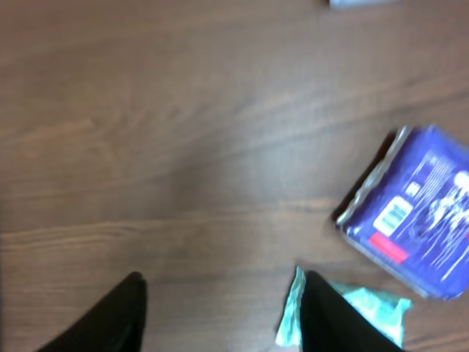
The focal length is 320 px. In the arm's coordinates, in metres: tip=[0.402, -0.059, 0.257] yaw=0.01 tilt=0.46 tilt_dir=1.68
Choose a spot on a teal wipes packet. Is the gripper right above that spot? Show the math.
Teal wipes packet: pixel (382, 307)
Going straight down, the gripper lands at: (226, 206)
Gap right in the picture ≈ 0.164 m
Gap up in the picture ≈ -0.101 m
Picture right, in the arm's axes = (cos(yaw), sin(yaw)) = (cos(0.01), sin(0.01)) = (1.000, 0.010)
Picture up, in the arm's axes = (-sin(yaw), cos(yaw)) = (-0.010, 1.000)
Move = gap right · picture right + gap up · picture up = 0.164 · (1.000, 0.010) + (-0.101) · (-0.010, 1.000) = (0.165, -0.099) m
Target = tip + move = (0.402, -0.059) + (0.165, -0.099) = (0.567, -0.158) m
Distance to move = √(0.165² + (-0.099)²) = 0.192 m
Lined up (within 0.02 m)? 0.192 ≥ 0.02, so no
